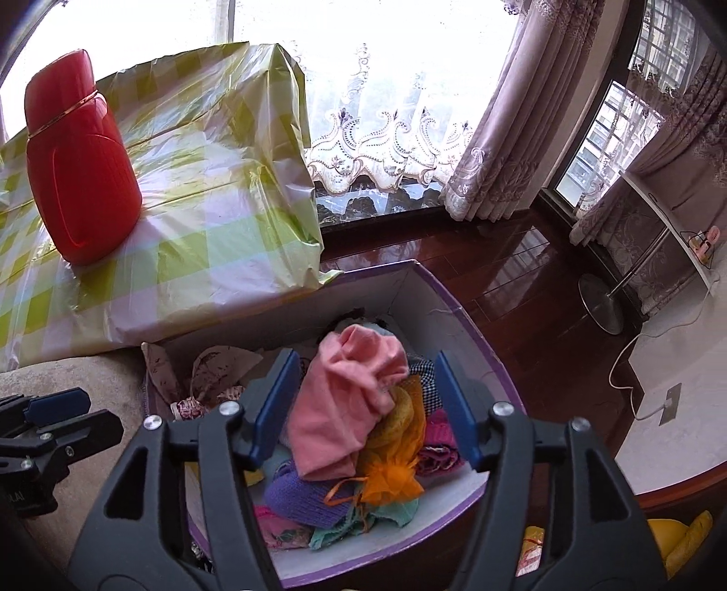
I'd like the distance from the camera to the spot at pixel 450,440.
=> Estimated at 0.236 meters.
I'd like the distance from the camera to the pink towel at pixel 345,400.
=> Estimated at 0.210 meters.
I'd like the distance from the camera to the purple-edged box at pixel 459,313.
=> Estimated at 0.292 meters.
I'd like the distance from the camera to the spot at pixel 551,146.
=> Estimated at 0.995 meters.
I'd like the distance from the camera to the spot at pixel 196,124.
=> Estimated at 0.387 meters.
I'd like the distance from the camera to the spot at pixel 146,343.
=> Estimated at 0.181 meters.
